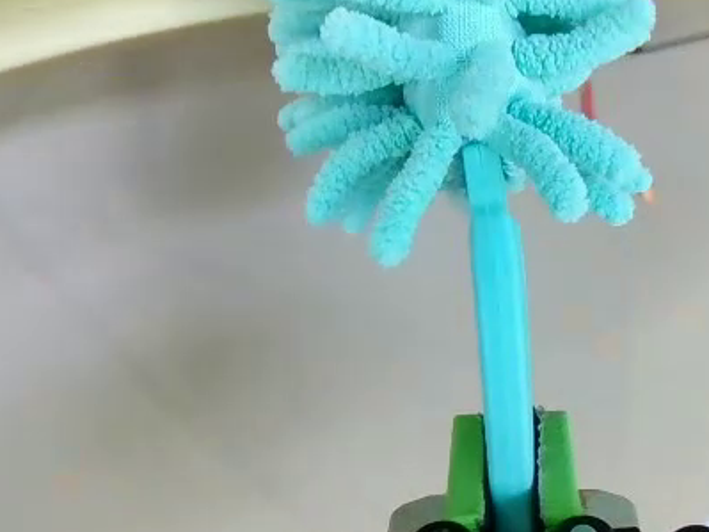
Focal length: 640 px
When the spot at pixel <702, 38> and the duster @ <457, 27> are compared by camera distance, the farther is the spot at pixel <702, 38>.
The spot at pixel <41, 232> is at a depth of 29.2 cm.
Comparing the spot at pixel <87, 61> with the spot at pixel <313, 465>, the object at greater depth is the spot at pixel <313, 465>.
